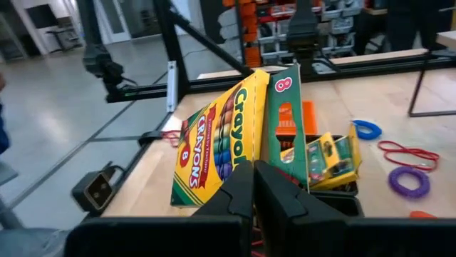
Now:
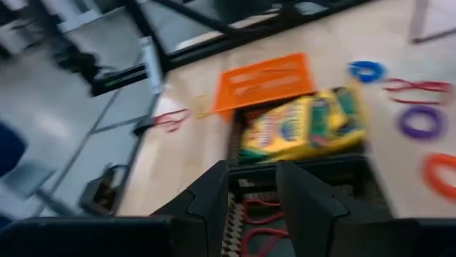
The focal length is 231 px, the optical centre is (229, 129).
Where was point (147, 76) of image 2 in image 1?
[165, 95]
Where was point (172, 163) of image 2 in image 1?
[170, 175]
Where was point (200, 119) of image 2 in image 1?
hidden
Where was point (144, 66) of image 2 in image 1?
[166, 85]
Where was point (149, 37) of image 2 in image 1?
[175, 62]
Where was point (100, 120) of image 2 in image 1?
[101, 131]
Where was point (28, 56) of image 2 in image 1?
[53, 58]
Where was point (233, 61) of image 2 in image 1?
hidden
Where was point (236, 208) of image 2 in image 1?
hidden
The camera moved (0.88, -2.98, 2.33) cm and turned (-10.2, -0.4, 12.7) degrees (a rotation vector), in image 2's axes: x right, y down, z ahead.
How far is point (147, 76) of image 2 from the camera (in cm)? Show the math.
In image 1: (165, 95)
Lens distortion: small
With the camera's turn undone = (165, 95) rotated by (10.2, 0.4, -12.7) degrees = (154, 67)
Shift in y = 67 − 76 = -9 px, too small to triangulate
Depth by eye ≈ 68.5 cm
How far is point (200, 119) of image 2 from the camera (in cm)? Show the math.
In image 1: hidden, so can't triangulate
Depth by eye ≈ 45.2 cm
